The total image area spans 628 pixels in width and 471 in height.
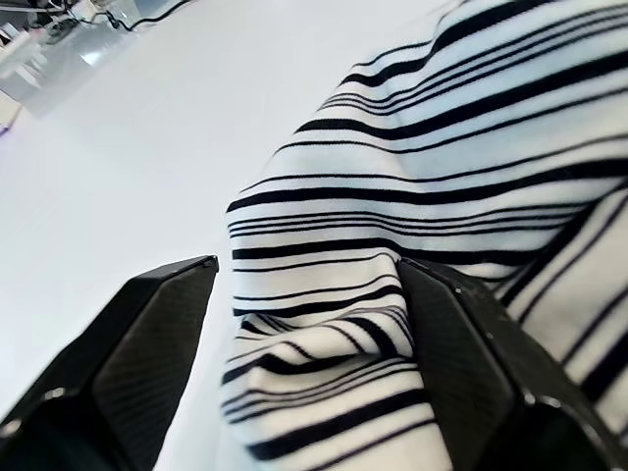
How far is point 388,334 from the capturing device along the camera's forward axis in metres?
0.080

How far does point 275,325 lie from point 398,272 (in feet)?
0.149

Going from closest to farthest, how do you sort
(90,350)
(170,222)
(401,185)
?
1. (90,350)
2. (401,185)
3. (170,222)

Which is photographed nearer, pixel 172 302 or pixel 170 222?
pixel 172 302

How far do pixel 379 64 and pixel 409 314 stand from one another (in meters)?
0.089

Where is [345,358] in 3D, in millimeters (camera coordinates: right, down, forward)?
(8, 30, 82)

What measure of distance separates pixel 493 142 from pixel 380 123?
0.038 metres

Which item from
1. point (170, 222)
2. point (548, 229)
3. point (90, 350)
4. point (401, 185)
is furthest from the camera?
point (170, 222)

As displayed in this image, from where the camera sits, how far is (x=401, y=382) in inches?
3.06

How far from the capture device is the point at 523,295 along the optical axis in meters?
0.081

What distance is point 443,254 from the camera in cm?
9.9

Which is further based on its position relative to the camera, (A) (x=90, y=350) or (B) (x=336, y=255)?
(B) (x=336, y=255)

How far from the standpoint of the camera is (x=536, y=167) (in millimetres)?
79

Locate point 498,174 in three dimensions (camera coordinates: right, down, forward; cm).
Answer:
(5.3, -2.3, 8.6)

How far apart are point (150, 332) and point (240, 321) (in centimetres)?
4.6

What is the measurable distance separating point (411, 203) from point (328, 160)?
33 millimetres

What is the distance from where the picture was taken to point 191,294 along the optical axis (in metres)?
0.082

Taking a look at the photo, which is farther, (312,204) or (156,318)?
(312,204)

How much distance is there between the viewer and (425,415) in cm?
7.4

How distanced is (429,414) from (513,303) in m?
0.039

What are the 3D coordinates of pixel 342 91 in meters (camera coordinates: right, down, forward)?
(0.010, -0.060, 0.112)

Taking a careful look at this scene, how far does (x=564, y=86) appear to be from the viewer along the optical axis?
73 mm

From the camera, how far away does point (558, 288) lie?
0.074 metres
